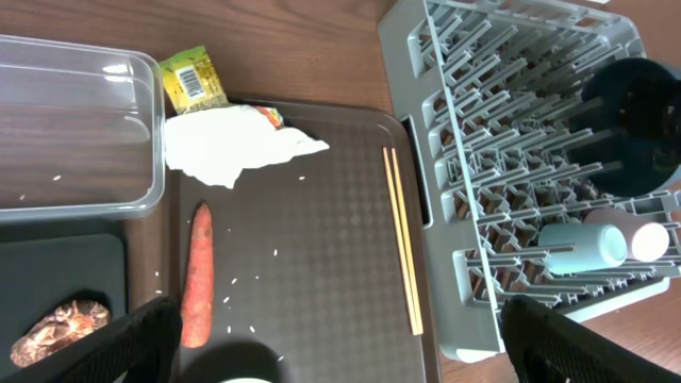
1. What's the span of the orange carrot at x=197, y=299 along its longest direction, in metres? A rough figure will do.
approximately 0.14 m
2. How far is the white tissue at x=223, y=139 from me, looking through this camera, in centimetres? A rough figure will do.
approximately 35 cm
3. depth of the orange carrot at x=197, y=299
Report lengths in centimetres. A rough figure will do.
approximately 32 cm
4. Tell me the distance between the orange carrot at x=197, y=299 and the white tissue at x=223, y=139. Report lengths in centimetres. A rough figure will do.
approximately 16 cm
